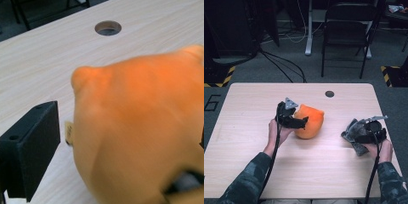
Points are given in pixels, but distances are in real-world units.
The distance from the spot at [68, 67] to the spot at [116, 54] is 8 cm.
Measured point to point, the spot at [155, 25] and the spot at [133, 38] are 6 cm apart.
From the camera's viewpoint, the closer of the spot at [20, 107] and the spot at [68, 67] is the spot at [20, 107].
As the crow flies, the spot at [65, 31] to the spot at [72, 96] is 16 cm.
